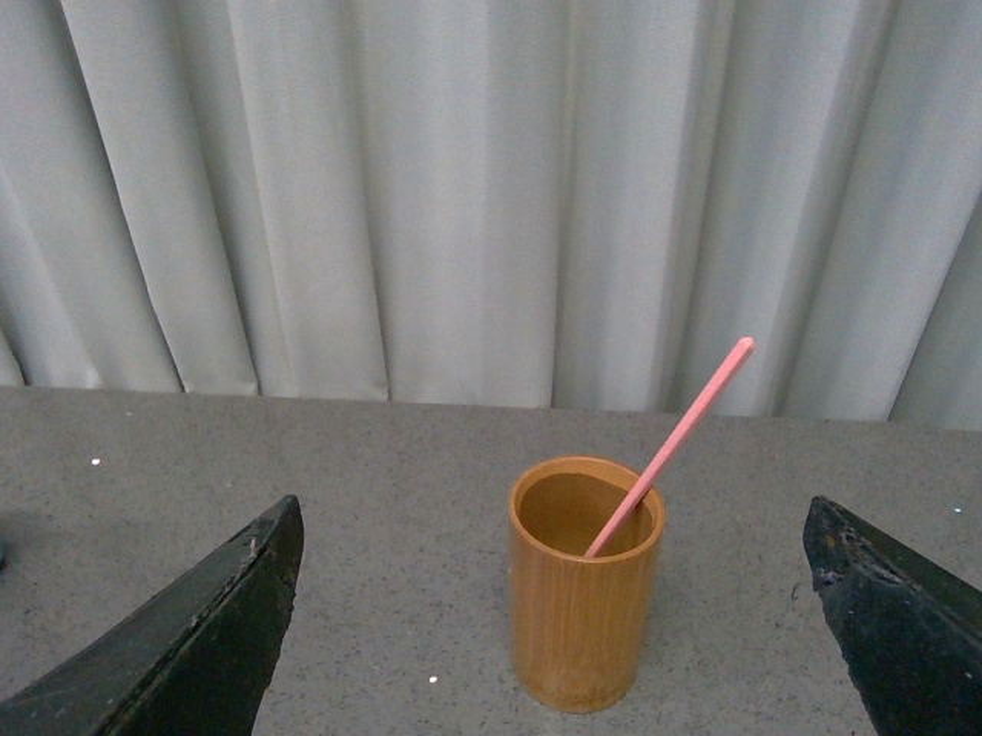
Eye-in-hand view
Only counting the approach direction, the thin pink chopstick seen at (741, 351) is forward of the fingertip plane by 0.185m.
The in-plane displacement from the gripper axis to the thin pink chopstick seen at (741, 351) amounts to 0.112m right and 0.067m down.
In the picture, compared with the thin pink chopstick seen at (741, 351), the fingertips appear lower.
